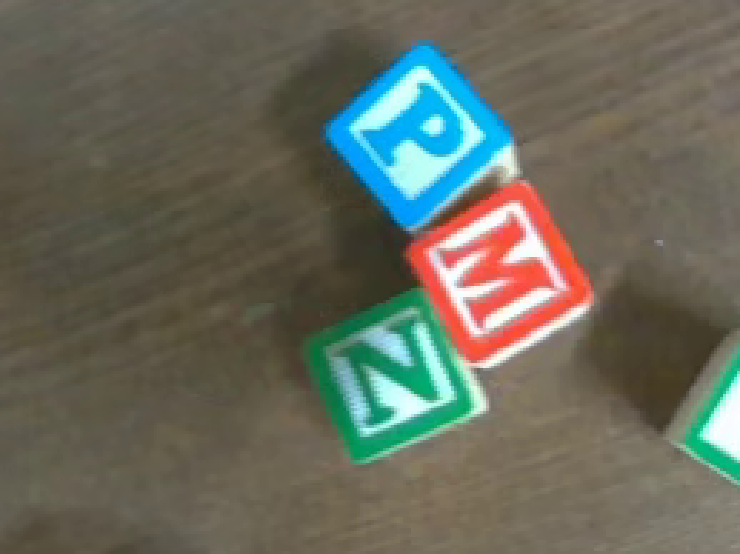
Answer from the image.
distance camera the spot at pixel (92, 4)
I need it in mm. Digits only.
259
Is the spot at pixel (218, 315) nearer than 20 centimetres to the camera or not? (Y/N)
N
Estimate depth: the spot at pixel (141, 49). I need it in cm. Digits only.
25.5
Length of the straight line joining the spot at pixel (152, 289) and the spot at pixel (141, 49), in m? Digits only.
0.064
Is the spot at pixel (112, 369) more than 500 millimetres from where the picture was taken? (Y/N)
N
